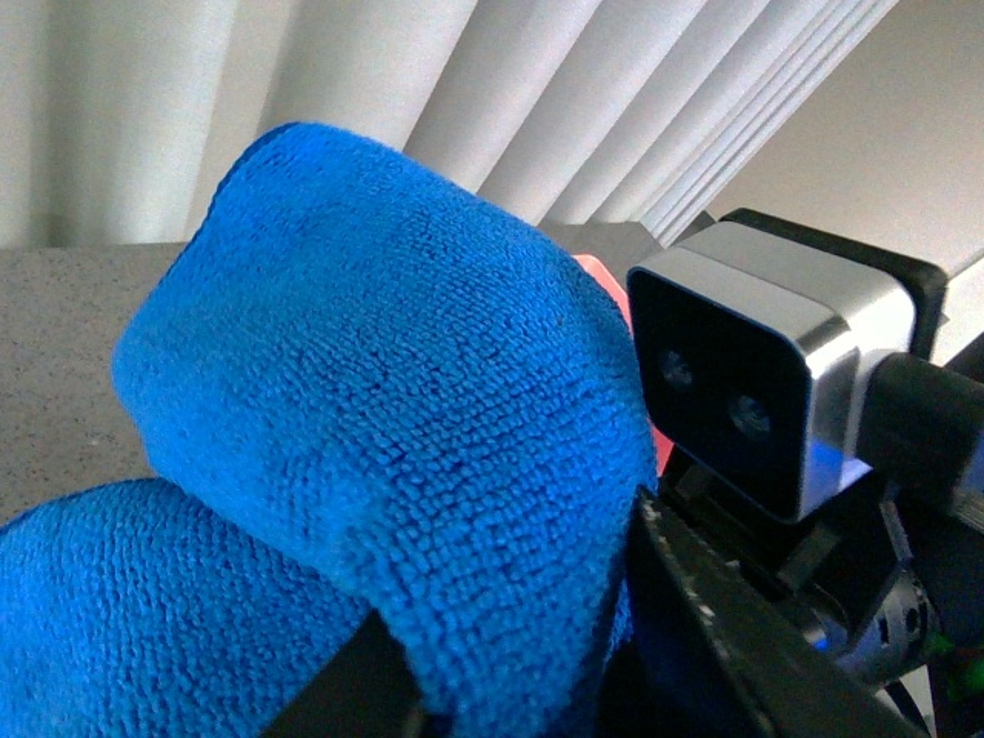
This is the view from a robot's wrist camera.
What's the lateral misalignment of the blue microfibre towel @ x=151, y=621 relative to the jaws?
6.3 cm to the left
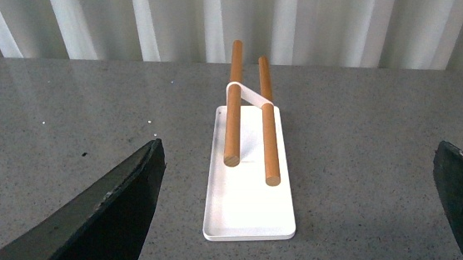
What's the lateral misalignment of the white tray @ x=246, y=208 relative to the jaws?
3.2 cm to the left
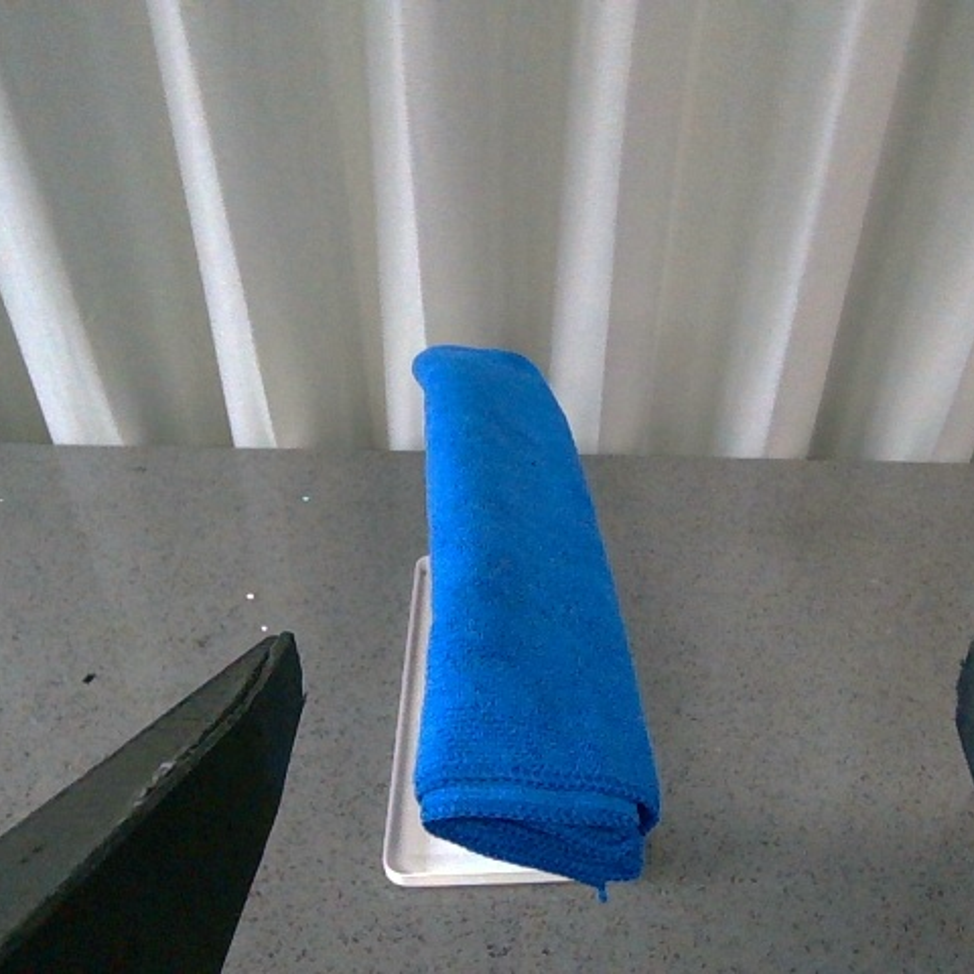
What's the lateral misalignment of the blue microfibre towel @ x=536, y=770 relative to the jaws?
1.2 cm to the left
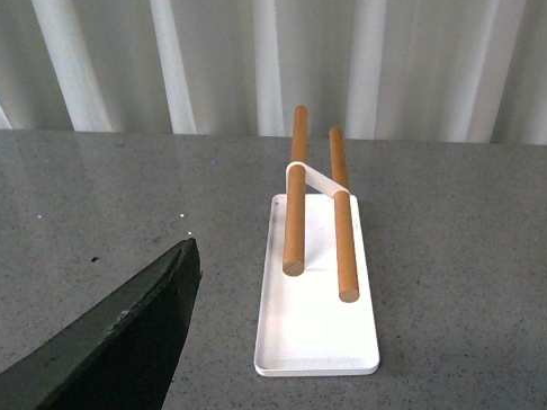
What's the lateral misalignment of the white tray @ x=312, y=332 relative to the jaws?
3.0 cm to the left
